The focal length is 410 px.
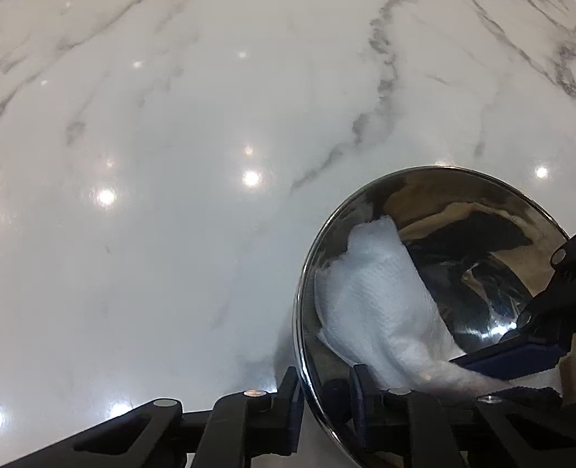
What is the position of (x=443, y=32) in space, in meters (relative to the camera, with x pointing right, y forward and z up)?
(0.135, 0.327, 0.188)

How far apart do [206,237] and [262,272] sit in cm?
3.6

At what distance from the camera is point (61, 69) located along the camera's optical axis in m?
0.272

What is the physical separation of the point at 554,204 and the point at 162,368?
27.1cm

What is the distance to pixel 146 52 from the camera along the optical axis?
282 millimetres

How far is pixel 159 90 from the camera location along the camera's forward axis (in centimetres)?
26.3

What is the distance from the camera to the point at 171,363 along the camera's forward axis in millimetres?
185

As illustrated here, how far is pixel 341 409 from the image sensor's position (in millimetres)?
132

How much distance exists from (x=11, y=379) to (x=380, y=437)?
0.190 metres

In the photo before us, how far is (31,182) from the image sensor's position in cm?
22.5

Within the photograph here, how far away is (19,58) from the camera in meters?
0.281

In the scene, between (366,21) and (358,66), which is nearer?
(358,66)

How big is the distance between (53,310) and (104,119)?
12.9 cm

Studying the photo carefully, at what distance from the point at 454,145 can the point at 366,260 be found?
149 millimetres

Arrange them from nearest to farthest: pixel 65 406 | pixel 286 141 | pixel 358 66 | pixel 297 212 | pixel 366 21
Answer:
pixel 65 406, pixel 297 212, pixel 286 141, pixel 358 66, pixel 366 21

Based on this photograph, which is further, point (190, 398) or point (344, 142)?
point (344, 142)

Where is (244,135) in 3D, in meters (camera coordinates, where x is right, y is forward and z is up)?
(-0.027, 0.249, 0.061)

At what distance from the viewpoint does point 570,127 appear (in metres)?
0.292

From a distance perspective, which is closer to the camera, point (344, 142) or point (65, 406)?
point (65, 406)

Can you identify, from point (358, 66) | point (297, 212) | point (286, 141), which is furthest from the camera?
point (358, 66)

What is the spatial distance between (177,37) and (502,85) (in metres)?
0.268

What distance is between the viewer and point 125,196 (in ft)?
0.736

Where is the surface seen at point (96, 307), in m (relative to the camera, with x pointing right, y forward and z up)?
(-0.099, 0.194, -0.035)
